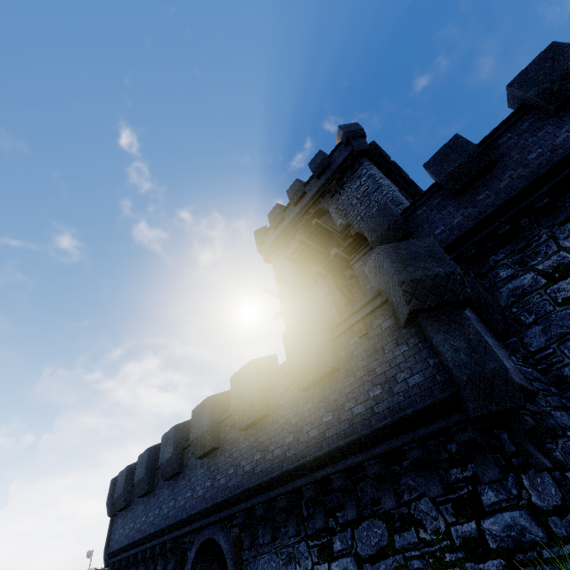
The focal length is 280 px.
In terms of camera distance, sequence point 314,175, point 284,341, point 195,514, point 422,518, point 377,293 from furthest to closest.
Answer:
point 314,175 → point 195,514 → point 284,341 → point 377,293 → point 422,518

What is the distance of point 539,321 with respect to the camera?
23.1ft

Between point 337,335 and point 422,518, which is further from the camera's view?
point 337,335

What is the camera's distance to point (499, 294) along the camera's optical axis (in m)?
7.90

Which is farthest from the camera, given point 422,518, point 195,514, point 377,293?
point 195,514

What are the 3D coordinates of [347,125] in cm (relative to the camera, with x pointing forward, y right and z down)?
(1911, 421, -1072)

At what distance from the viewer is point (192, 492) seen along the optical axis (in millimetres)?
10492

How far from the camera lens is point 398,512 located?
217 inches

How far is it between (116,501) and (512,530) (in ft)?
59.8

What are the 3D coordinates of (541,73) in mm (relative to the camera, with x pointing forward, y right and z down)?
(8031, 7216, -5961)

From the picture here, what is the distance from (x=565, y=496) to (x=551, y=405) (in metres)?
1.71

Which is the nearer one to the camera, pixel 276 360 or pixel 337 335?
pixel 337 335

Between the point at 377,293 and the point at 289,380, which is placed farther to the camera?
the point at 289,380

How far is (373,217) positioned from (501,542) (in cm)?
953

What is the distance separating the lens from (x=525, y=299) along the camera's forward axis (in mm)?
7387

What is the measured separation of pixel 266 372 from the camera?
9.59m

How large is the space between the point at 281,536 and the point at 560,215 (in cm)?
1092

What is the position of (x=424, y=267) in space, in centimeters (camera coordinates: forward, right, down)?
(612, 300, -37)

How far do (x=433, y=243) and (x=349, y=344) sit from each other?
310 cm

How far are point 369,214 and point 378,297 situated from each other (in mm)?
9708

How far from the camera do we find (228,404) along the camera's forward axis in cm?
1066

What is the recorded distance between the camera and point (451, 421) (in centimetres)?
498

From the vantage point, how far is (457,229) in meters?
8.95
